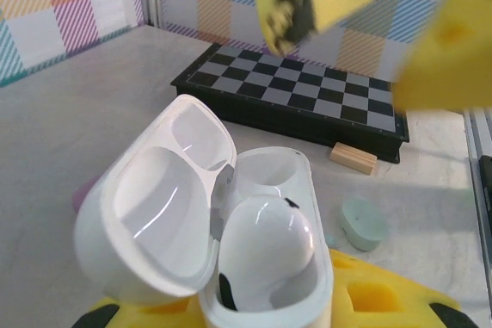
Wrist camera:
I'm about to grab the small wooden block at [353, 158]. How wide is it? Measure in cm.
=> Approx. 3.0 cm.
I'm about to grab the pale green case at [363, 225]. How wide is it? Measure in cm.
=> Approx. 5.9 cm.
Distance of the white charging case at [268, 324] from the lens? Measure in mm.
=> Approx. 48 mm.
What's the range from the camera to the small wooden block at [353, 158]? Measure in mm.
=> Approx. 461 mm.
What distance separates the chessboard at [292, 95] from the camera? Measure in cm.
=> Approx. 52.2 cm.
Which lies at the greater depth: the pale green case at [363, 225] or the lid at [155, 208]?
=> The pale green case.
